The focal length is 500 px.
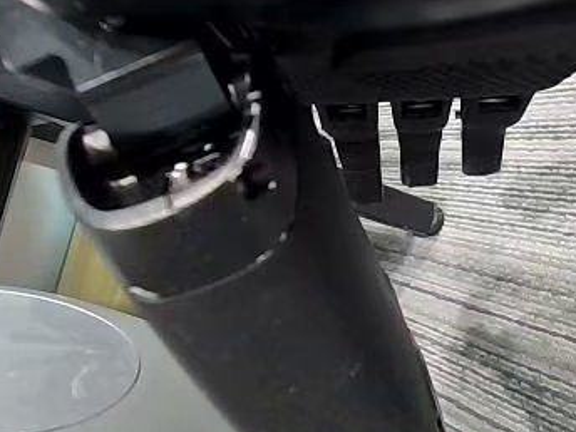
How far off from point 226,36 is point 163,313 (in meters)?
0.035

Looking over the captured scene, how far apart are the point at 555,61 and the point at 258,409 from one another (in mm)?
65

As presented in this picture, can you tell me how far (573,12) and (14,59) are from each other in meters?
0.060

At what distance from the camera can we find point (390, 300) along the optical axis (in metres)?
0.083

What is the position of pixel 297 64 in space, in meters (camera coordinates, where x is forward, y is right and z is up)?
(0.063, 0.001, 0.018)

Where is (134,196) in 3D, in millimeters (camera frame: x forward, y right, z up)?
(62, -17, 2)

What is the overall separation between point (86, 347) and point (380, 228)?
1.524ft

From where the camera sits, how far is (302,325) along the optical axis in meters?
0.070

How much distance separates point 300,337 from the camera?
71 mm

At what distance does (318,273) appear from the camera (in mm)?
68

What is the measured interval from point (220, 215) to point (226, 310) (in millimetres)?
15

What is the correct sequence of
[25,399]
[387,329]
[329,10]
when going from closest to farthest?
[329,10] < [387,329] < [25,399]

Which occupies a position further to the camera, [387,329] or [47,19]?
[387,329]

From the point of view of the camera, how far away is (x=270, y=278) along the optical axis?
0.214 ft

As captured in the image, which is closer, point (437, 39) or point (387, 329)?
point (437, 39)

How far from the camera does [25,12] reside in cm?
5.6

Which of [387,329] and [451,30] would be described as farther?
[387,329]

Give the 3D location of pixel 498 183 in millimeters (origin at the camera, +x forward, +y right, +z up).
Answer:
(462, 202, 32)

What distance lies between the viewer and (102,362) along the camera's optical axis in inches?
5.70

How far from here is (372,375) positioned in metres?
0.080

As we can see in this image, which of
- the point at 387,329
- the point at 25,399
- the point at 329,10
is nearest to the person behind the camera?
the point at 329,10

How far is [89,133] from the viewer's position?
64mm

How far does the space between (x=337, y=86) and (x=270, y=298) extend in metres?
0.029
